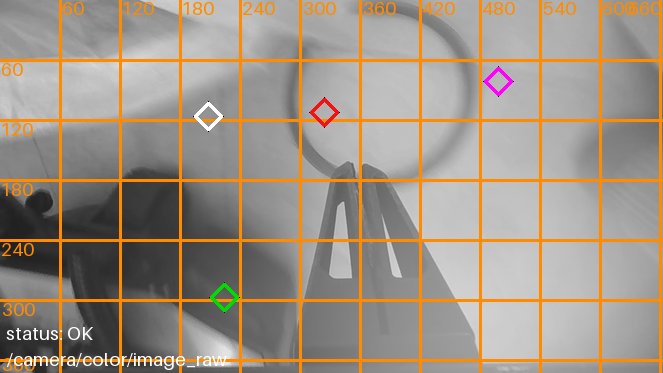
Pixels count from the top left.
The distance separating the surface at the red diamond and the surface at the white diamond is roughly 0.167 m.
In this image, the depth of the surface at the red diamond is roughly 0.473 m.
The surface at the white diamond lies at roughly 0.477 m from the camera.
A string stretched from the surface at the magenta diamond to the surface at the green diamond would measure 0.444 m.
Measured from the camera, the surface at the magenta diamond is 0.435 m away.
